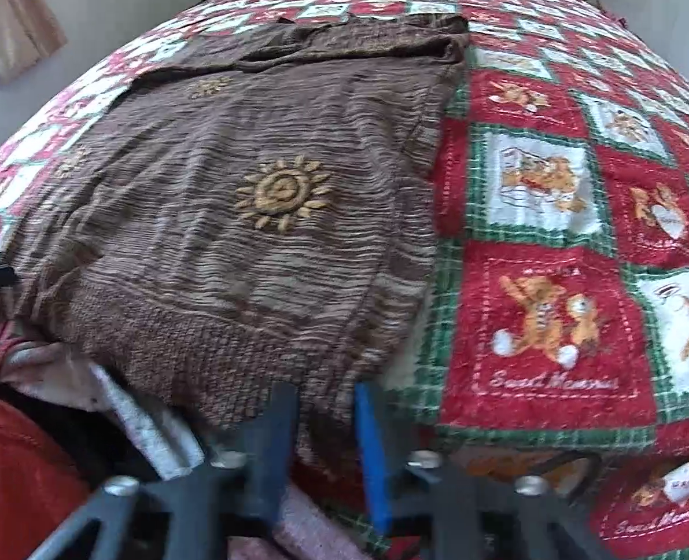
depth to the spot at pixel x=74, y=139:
34.3 cm
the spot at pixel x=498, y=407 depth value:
11.5 cm
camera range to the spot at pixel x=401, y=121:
21.6 cm
